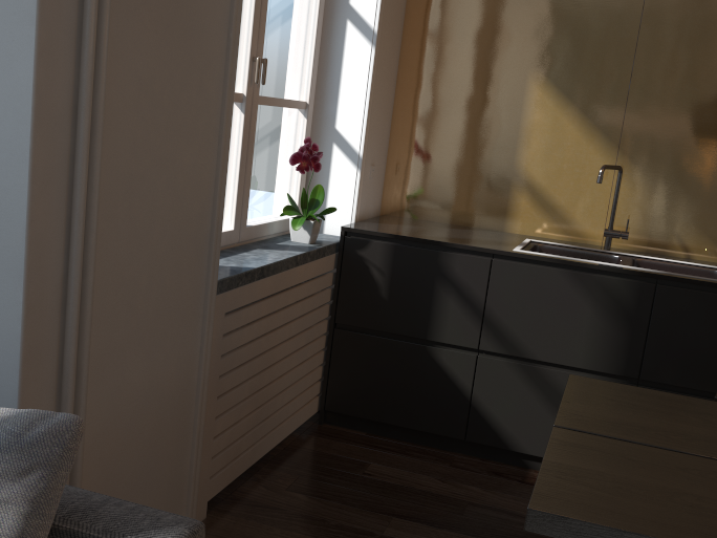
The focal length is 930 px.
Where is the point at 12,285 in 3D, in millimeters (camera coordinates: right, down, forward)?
(-726, 35, 1907)

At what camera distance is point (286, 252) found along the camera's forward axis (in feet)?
11.6

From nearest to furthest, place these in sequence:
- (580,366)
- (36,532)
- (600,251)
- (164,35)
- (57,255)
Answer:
(36,532) < (57,255) < (164,35) < (580,366) < (600,251)

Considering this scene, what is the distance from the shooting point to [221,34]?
261cm

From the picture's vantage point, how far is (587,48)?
4.25 metres

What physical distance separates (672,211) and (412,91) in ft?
4.30

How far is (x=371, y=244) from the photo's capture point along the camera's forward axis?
391cm

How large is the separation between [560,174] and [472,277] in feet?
2.80

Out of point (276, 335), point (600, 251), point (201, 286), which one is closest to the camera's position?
point (201, 286)

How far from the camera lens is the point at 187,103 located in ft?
8.10

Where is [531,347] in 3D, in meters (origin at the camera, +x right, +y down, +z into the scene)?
(0.70, 0.32, 3.77)

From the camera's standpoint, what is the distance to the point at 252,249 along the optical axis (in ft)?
11.6

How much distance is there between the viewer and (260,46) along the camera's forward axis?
3458 mm

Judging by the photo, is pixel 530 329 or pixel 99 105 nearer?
pixel 99 105

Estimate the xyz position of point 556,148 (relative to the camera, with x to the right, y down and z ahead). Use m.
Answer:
(0.90, -0.55, 4.34)

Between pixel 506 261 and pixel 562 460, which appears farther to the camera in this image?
pixel 506 261

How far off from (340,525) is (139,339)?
1.09 meters

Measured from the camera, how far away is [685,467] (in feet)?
6.79

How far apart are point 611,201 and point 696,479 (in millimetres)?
2453

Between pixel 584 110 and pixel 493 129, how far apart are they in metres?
0.41

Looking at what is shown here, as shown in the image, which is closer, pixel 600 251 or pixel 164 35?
pixel 164 35

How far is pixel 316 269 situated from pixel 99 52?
1849mm

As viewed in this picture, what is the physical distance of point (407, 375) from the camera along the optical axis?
394cm
